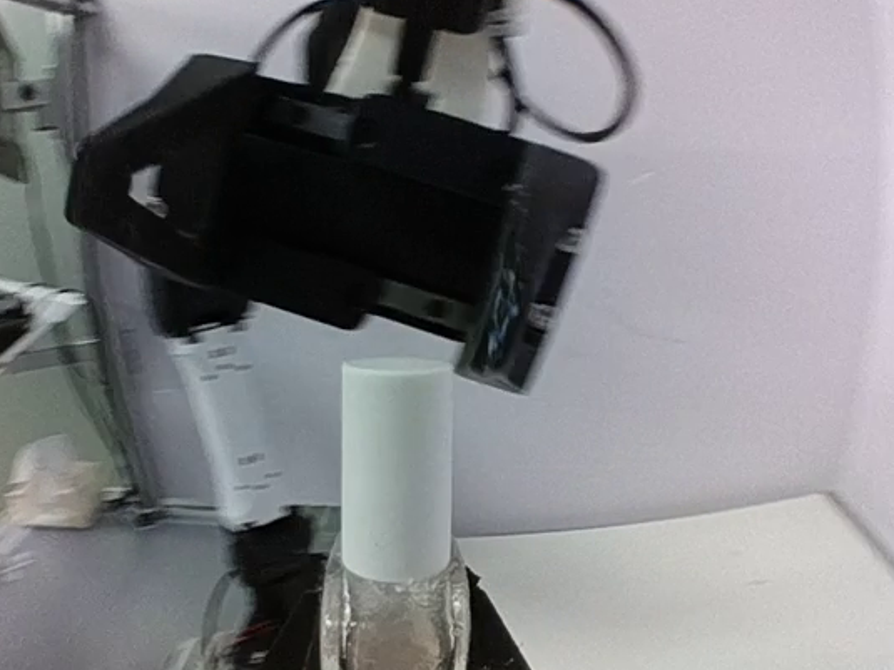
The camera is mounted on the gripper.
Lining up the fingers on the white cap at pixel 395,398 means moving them 0.002 m to the left and 0.046 m up.
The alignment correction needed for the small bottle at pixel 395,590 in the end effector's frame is 0.002 m to the left and 0.022 m up.
